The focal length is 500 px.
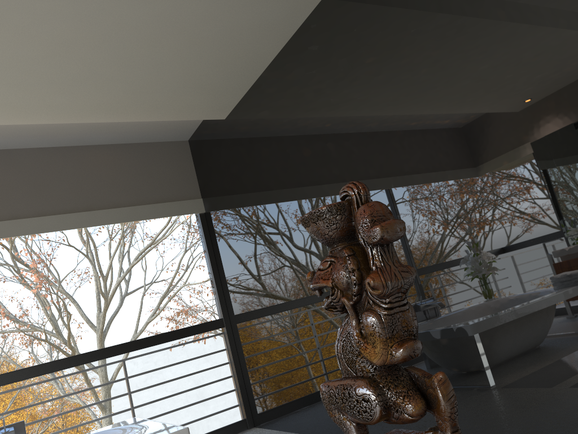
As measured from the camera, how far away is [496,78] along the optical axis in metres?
2.21

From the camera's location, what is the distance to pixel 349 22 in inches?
117

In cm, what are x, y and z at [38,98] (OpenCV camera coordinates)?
(-172, -78, 342)

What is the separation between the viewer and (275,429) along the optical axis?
4450mm

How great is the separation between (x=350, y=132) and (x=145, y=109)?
5.90 feet

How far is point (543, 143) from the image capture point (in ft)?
6.76

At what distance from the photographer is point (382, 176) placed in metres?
2.90

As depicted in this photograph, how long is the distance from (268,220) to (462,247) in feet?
6.31

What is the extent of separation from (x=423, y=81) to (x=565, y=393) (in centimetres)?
157

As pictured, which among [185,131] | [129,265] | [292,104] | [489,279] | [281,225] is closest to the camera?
[489,279]

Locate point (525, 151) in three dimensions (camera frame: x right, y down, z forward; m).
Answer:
(1.01, -0.26, 2.13)

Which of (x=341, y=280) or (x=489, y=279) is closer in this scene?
(x=341, y=280)

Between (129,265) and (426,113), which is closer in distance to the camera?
(426,113)

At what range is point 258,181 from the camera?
4.18 metres

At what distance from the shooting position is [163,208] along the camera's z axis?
16.5 feet

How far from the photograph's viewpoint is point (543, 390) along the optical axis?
2195mm

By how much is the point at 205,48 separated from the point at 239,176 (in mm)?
1338

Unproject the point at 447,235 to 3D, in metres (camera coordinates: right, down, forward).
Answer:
(0.81, 0.12, 2.54)

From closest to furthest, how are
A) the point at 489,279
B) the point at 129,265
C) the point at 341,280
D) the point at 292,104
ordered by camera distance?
the point at 341,280
the point at 489,279
the point at 292,104
the point at 129,265

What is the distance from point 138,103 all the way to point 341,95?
167 centimetres

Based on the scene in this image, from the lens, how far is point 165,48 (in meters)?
3.25

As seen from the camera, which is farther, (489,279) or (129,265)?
(129,265)

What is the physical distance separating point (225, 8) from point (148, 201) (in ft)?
8.15
